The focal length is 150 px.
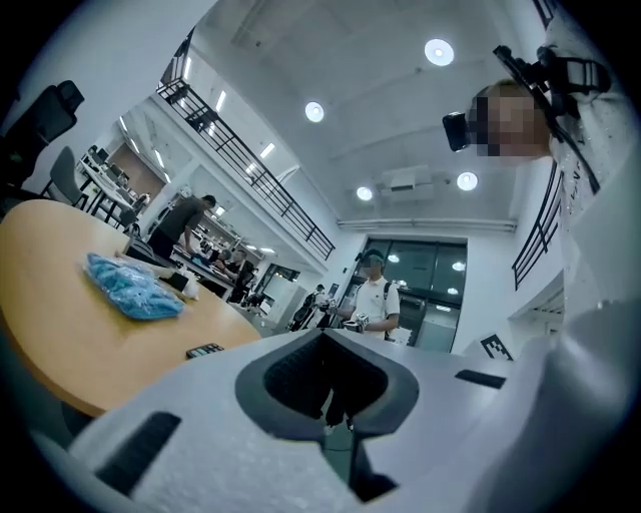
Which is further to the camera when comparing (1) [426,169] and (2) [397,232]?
(2) [397,232]

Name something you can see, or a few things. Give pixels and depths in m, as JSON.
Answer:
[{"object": "calculator", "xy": [203, 350], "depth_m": 0.262}]

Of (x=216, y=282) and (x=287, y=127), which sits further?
(x=287, y=127)

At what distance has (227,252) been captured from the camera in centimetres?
271.0

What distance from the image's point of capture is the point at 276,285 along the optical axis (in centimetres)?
634.4

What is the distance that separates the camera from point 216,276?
1.522 metres

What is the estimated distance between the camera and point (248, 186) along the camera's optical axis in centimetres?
338.2

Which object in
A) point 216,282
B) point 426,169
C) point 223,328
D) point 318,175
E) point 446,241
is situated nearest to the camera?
point 223,328

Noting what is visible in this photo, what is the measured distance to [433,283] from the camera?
12.767 feet

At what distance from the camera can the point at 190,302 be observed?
19.32 inches

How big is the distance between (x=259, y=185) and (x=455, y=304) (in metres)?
6.471

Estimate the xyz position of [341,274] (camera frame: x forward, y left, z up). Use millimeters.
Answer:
(5448, -706, -682)

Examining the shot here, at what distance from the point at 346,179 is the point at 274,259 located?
4.351 m

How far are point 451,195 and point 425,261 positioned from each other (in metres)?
2.206

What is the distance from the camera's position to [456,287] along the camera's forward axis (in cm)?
346.4

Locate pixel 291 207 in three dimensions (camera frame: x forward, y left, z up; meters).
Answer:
(4.709, 0.959, 1.536)

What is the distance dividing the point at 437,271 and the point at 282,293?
5.415 metres

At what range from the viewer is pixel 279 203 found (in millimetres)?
4460
